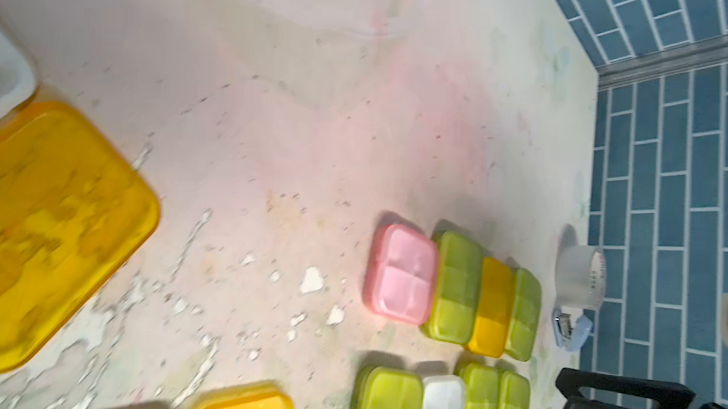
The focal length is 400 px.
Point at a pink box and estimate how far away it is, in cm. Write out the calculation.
Pixel: (403, 254)
Edges: (393, 318), (410, 228)
Size in the image = √((410 - 393)² + (318 - 228)²) = 92 px
True size ≈ 7.1 cm
Depth = focal length · true size / size in the image = 400 · 7.1 / 92 = 30.9 cm
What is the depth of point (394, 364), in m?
0.348
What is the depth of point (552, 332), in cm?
60.2
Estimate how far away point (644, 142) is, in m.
0.742
